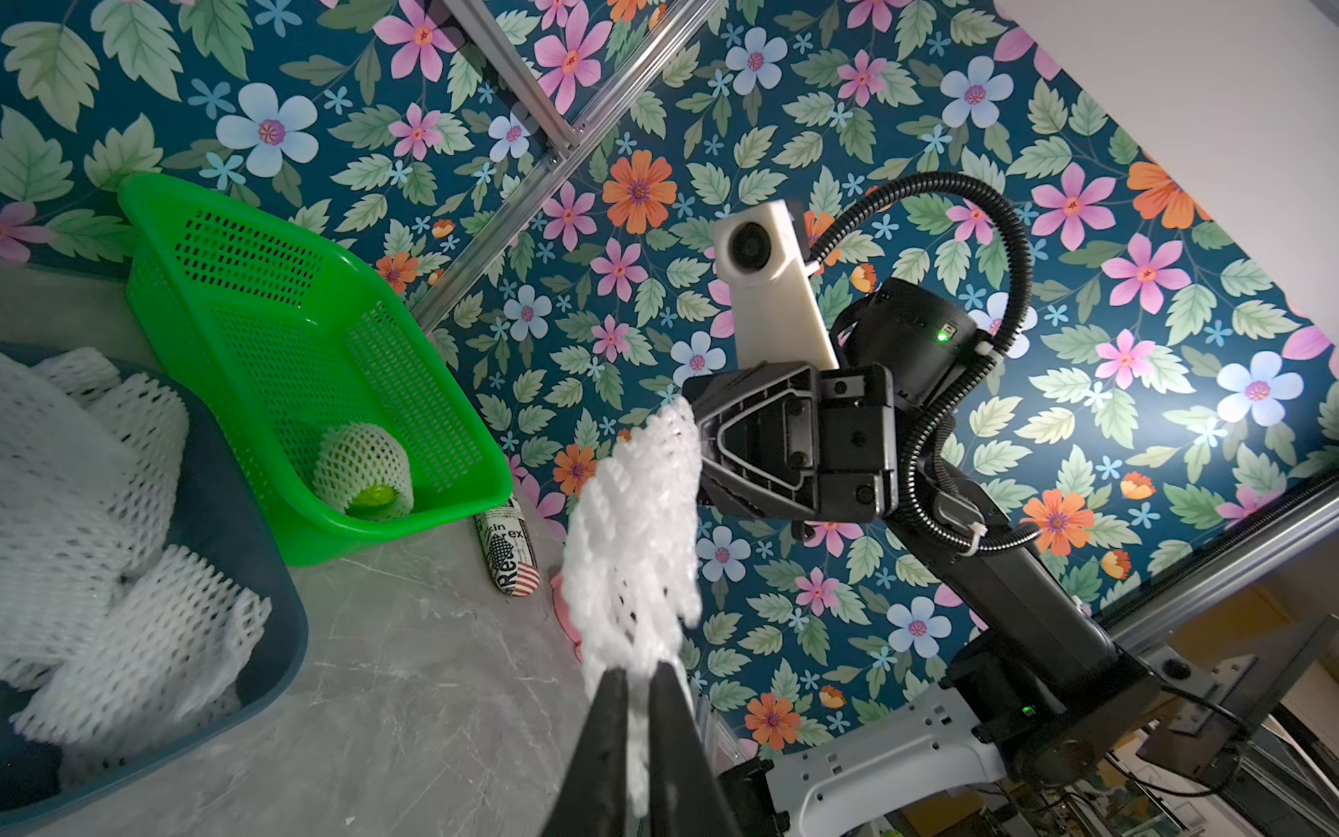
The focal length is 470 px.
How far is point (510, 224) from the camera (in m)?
0.758
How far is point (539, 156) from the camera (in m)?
0.716
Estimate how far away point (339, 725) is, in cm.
34.4
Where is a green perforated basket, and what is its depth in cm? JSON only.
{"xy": [252, 291], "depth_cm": 52.2}
